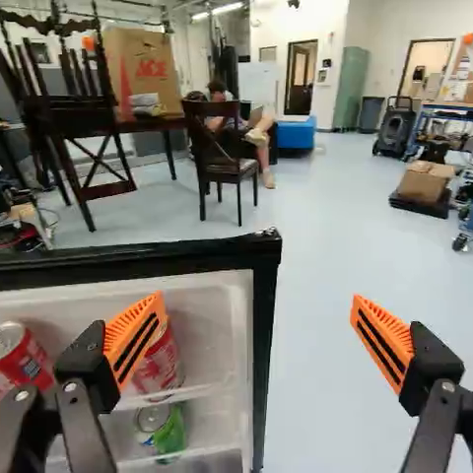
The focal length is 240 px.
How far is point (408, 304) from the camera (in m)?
1.271
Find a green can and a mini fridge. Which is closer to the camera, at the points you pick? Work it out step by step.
Green can: at (160, 431), depth ≈ 32.0 cm
Mini fridge: at (217, 283), depth ≈ 24.7 cm
Compare the depths: 24.7 < 32.0
Answer: mini fridge
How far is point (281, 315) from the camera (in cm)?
118.8
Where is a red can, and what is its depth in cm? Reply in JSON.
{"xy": [5, 357], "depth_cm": 21.3}
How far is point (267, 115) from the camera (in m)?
2.917
